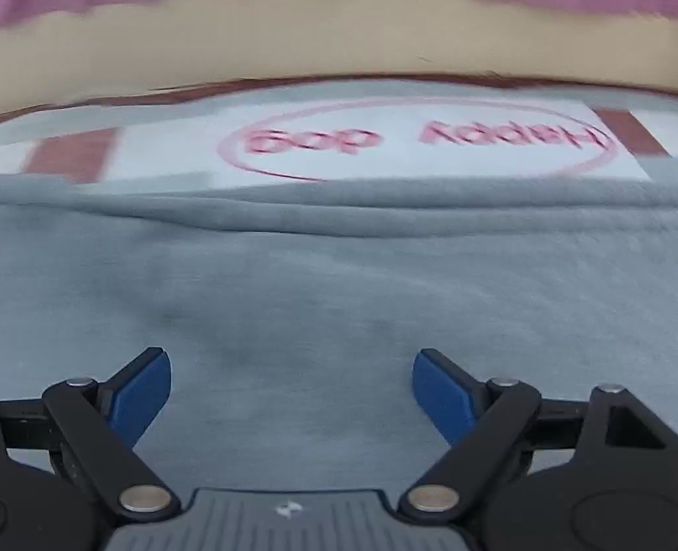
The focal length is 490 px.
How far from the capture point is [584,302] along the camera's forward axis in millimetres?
204

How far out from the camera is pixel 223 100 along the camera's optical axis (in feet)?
1.088

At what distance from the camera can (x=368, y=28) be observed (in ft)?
1.101

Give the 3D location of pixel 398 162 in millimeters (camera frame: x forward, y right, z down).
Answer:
(283, 35, -65)

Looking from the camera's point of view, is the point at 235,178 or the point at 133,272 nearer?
the point at 133,272

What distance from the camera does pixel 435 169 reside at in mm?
279

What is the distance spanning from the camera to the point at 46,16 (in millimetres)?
288

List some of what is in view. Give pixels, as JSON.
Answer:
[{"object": "tan band", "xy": [280, 46]}]

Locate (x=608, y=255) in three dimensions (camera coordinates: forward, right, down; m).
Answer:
(0.222, 0.135, -0.009)

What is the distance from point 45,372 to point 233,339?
3.08 inches

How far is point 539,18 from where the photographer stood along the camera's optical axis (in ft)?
1.090

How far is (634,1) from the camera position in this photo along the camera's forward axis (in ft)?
1.023

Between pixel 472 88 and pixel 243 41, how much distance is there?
0.576 ft

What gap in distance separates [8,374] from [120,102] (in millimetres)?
244

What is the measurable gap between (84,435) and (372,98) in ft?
1.017

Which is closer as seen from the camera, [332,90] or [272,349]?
[272,349]

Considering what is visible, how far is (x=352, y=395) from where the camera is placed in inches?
6.83

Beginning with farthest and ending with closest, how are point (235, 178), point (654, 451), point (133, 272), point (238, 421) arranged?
point (235, 178) → point (133, 272) → point (238, 421) → point (654, 451)
